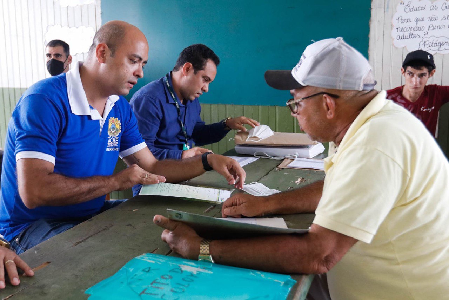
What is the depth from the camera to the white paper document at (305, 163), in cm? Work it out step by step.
Edges: (287, 165), (324, 167)
Real size parallel to the image plane ≈ 23.4 cm
Size in pixels = √((324 - 287)² + (167 - 165)²) = 37 px
Focal length ≈ 390 px
Distance from the camera = focal length · real size / size in pixels = 390 · 23.4 / 37 = 246.6 cm
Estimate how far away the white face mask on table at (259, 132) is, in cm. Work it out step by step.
Edges: (246, 140), (273, 130)
Real size parallel to the image plane ≈ 20.7 cm
Size in pixels = √((273 - 246)² + (140 - 130)²) = 29 px
Distance from the camera = focal length · real size / size in pixels = 390 · 20.7 / 29 = 278.4 cm
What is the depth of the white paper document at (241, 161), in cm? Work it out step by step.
Edges: (228, 156), (258, 157)
Real size parallel to the image plane ≈ 20.5 cm
Size in pixels = √((258 - 228)² + (157 - 156)²) = 30 px
Distance from the camera = focal length · real size / size in pixels = 390 · 20.5 / 30 = 266.5 cm
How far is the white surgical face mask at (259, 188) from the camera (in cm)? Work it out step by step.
Edges: (242, 188), (280, 191)
Real size parallel to the image plane ≈ 18.5 cm
Size in pixels = √((280 - 242)² + (191 - 188)²) = 38 px
Distance from the camera = focal length · real size / size in pixels = 390 · 18.5 / 38 = 189.9 cm
